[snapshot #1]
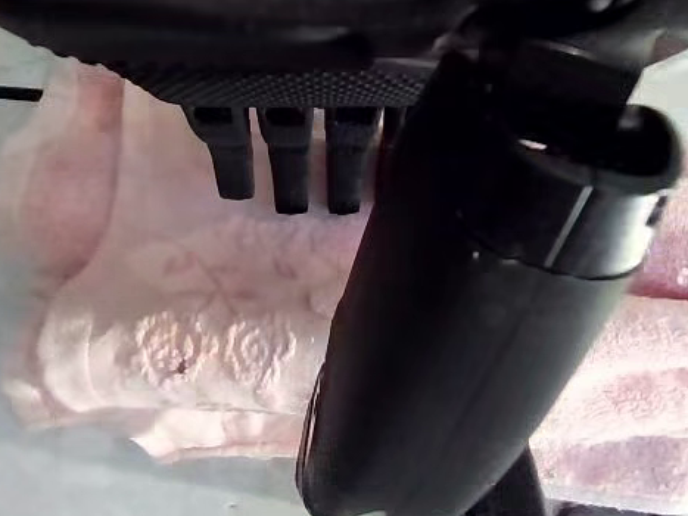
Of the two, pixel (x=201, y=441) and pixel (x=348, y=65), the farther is pixel (x=201, y=441).
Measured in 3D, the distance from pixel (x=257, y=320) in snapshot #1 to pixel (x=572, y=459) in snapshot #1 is 6.6 inches.
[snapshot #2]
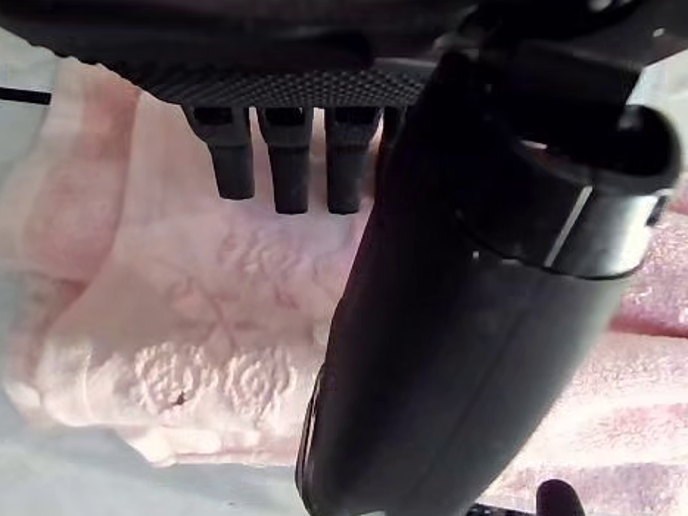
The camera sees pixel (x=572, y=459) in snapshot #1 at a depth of 8.8 inches.
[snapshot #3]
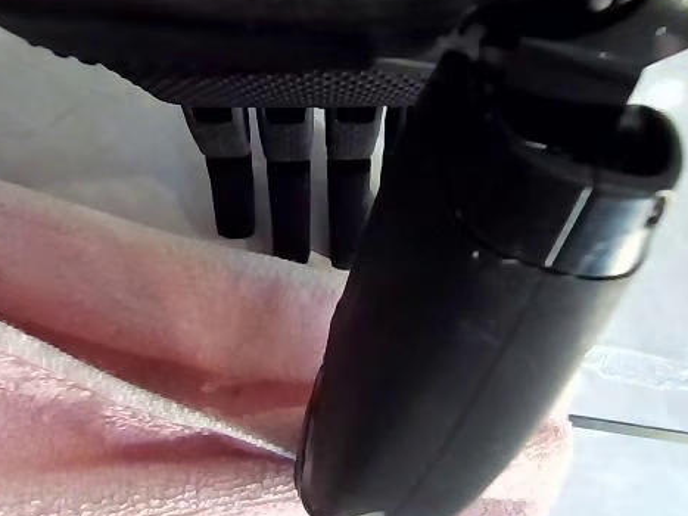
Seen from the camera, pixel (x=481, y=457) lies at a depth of 2.8 inches.
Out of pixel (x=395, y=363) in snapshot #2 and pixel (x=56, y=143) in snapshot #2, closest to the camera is pixel (x=395, y=363) in snapshot #2.
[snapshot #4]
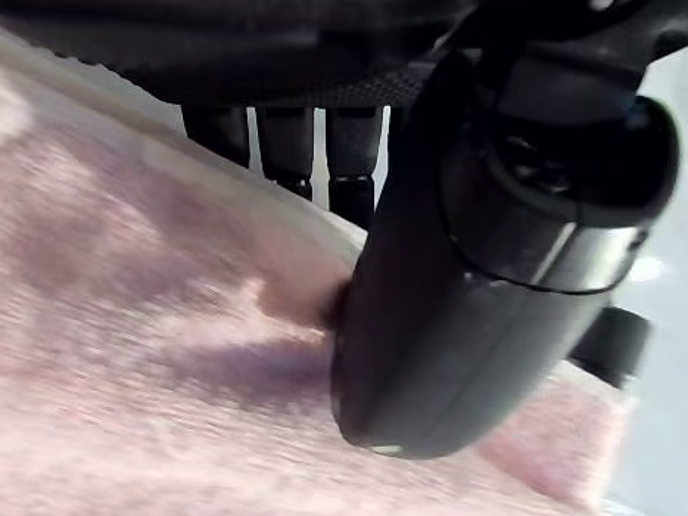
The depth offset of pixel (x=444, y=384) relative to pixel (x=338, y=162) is -1.7 inches.
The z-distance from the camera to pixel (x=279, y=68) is 2.7 inches.
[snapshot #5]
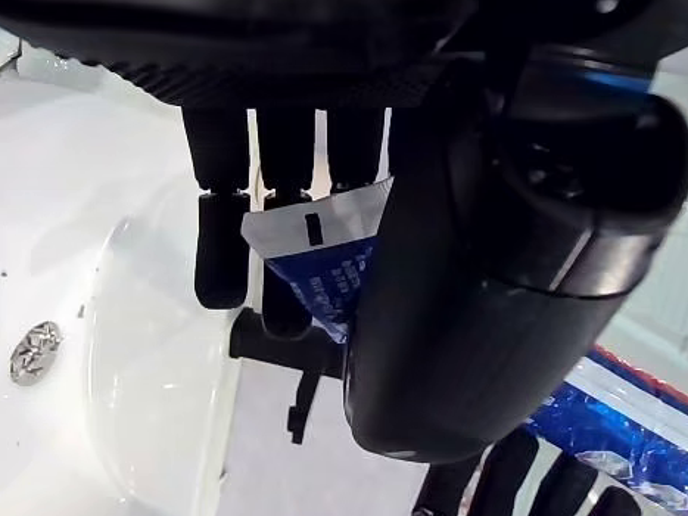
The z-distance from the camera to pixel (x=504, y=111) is 2.0 inches.
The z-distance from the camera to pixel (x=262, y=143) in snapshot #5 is 4.9 inches.
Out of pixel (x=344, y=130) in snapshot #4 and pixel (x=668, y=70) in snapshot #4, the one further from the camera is pixel (x=668, y=70) in snapshot #4.
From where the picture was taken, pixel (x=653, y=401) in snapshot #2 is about 8.0 inches away.
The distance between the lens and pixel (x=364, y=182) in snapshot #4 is 4.8 inches.
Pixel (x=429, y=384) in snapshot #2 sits 2.4 inches from the camera.
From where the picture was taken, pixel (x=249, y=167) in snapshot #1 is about 6.2 inches away.
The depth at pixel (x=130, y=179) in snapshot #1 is 8.7 inches.
